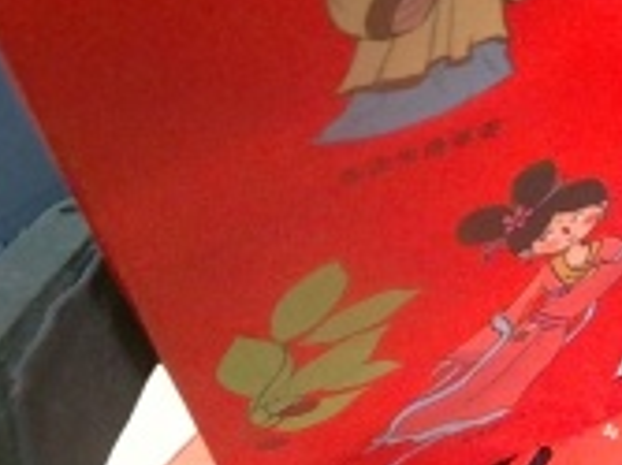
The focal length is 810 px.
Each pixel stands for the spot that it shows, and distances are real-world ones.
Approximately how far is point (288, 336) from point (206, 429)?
21mm

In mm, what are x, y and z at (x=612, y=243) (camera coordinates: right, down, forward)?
(45, 2, 117)

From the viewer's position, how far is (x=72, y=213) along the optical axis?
8.8cm

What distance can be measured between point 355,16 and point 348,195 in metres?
0.023

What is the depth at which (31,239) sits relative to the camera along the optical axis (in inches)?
3.28

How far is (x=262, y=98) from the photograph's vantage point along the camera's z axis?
0.073m

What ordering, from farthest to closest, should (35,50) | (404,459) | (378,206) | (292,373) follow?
(404,459)
(292,373)
(378,206)
(35,50)

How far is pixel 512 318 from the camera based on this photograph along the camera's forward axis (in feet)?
0.402

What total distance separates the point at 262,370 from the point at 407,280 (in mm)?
22

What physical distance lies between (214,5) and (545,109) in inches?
1.64

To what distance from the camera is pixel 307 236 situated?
3.56 inches

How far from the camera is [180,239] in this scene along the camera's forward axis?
0.275ft

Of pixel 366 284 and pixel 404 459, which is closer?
pixel 366 284

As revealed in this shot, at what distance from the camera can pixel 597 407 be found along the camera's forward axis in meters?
0.168

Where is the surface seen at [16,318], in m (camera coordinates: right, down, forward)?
(-0.024, 0.007, 0.069)

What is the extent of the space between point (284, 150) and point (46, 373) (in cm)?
2.9

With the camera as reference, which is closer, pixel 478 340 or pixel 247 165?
pixel 247 165

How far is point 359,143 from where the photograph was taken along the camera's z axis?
0.268ft

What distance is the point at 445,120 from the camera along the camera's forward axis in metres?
0.084

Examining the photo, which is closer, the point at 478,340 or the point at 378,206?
the point at 378,206

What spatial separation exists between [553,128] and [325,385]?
50 mm

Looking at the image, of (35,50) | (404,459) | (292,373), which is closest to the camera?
(35,50)

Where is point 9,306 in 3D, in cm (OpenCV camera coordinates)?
(-2.5, 0.6, 7.1)
